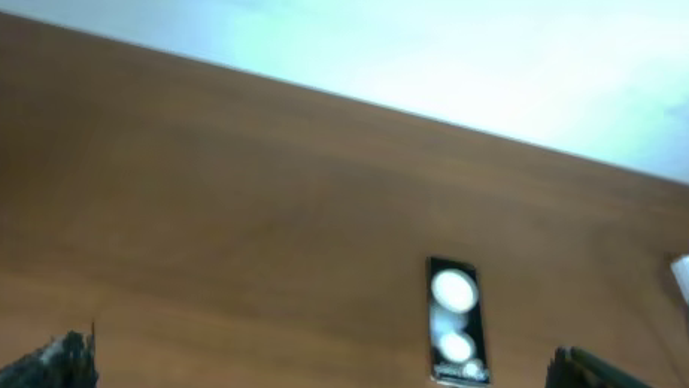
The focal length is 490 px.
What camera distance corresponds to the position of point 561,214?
770 mm

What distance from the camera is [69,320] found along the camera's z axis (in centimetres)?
47.7

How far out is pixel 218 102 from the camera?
73.0cm

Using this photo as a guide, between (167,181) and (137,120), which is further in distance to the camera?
(137,120)

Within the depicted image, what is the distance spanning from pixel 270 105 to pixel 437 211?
0.302 meters

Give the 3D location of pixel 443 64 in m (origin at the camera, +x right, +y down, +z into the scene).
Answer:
(0.154, -0.201, 0.762)

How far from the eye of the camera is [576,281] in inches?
27.12

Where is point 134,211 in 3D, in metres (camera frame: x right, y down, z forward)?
(-0.253, 0.021, 0.575)

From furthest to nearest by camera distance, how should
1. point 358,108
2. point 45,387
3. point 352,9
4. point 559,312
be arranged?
point 358,108 > point 352,9 > point 559,312 > point 45,387

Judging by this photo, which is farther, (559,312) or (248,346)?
(559,312)

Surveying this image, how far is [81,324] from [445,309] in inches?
16.06

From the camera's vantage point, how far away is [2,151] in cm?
57.9

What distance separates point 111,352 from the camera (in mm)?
468

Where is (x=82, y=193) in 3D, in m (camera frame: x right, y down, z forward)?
(-0.315, -0.001, 0.571)

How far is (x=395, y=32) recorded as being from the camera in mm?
725

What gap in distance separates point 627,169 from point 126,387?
878 millimetres

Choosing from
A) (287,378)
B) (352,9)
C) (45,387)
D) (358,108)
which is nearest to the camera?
(45,387)

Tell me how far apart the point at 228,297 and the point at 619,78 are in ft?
2.192

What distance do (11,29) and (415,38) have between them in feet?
2.001

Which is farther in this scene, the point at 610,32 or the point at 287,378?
the point at 610,32

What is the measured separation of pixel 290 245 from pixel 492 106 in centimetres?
43.5

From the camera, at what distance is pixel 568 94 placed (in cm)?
79.0

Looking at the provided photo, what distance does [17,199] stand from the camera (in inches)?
21.44
